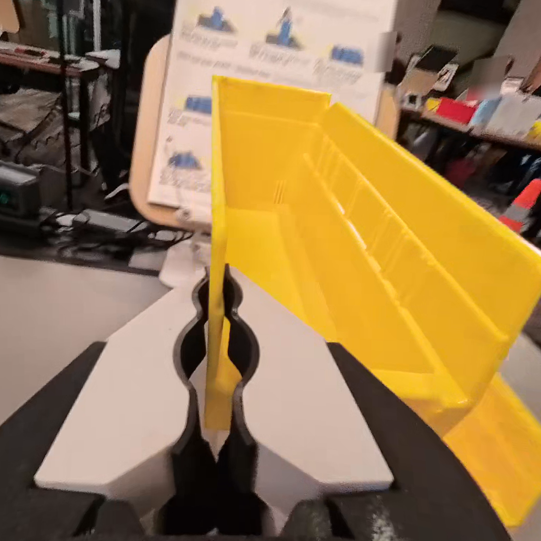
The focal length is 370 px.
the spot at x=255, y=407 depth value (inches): 3
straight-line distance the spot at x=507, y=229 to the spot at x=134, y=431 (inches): 6
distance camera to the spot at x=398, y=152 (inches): 9
